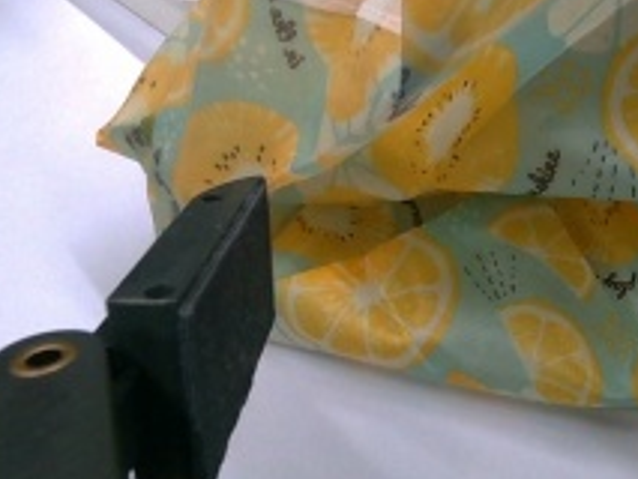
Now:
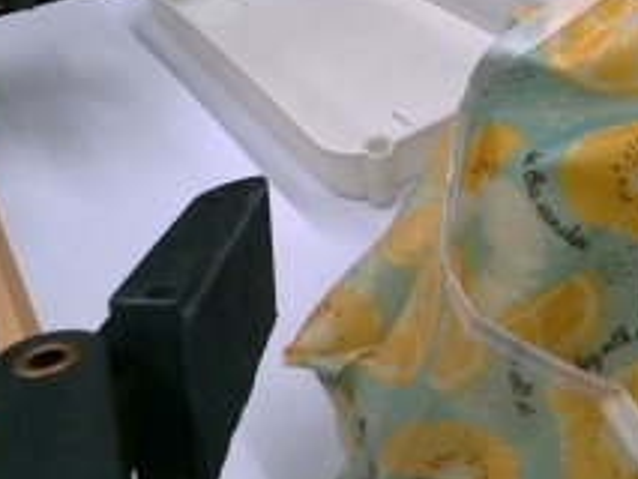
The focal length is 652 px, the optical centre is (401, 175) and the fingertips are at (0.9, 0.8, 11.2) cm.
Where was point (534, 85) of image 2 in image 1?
out of view
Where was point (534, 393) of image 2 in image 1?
[298, 32]
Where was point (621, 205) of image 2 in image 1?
out of view
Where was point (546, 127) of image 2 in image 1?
out of view
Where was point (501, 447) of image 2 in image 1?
[284, 127]
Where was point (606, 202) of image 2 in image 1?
out of view
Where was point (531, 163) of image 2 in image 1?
out of view
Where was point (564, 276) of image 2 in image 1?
out of view
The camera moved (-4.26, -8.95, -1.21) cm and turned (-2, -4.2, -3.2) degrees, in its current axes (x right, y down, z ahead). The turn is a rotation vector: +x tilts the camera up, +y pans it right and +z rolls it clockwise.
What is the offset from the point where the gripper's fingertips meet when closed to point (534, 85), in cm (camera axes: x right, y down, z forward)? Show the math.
Same point in image 1: out of view, so can't triangulate
Depth ~ 17.4 cm
Right of the camera = (x - centre x) * depth / focal length = (534 - 401) * 17.4 / 652 = 3.5 cm
Down from the camera = (y - centre y) * depth / focal length = (85 - 175) * 17.4 / 652 = -2.4 cm
Offset = (right, down, depth) - fingertips = (3.5, -2.4, 17.4) - (0.9, 0.8, 11.2) = (2.6, -3.2, 6.2) cm
Between the fingers? no
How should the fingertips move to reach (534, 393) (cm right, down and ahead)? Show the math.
Same point in image 1: (298, 32)
Lens distortion: small
Corrected for the turn = (298, 32) rotated by (2, 4.2, 3.2) degrees = (355, 5)
Disparity in y = 5 - 393 = -388 px
Pixels from centre = 5 - 175 = -170 px
Depth = (focal length * move down - pixels from centre * move ahead) / disparity = (652 * (-8.95) - (-170) * (-1.21)) / (-388) = (-5835.4 - 205.7) / (-388) = -6041.1 / (-388) = 15.6 cm
Right of the camera = (x - centre x) * depth / focal length = (534 - 401) * 15.6 / 652 = 3.2 cm
Down from the camera = (y - centre y) * depth / focal length = (393 - 175) * 15.6 / 652 = 5.2 cm
Offset = (right, down, depth) - fingertips = (3.2, 5.2, 15.6) - (0.9, 0.8, 11.2) = (2.3, 4.4, 4.4) cm
Between the fingers? no
